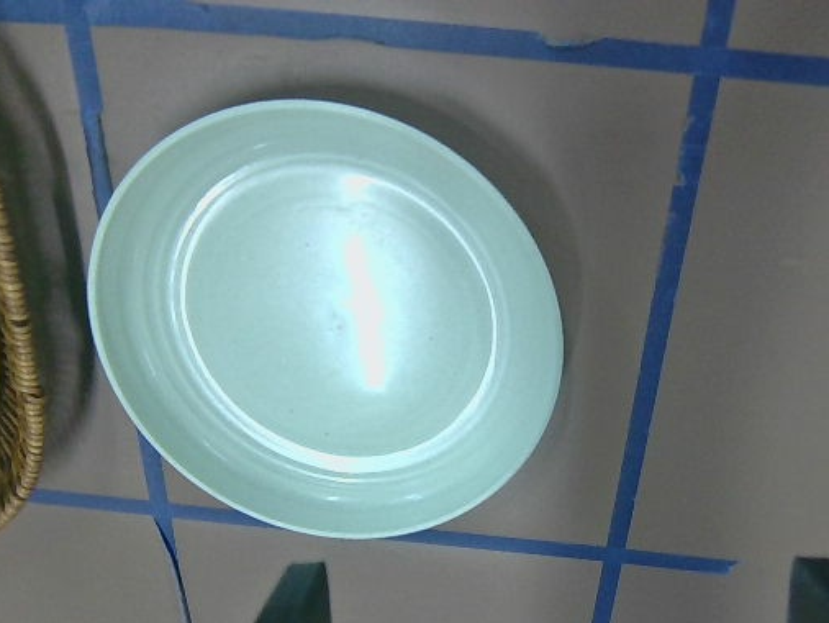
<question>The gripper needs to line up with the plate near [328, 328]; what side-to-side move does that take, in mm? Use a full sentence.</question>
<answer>The lateral move that lines the hand up with the plate near [328, 328] is 92 mm to the left.</answer>
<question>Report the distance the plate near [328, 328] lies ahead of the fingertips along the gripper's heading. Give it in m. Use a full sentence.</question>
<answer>Counting only the direction the gripper points, the plate near [328, 328] is ahead of the jaw tips by 0.182 m.</answer>
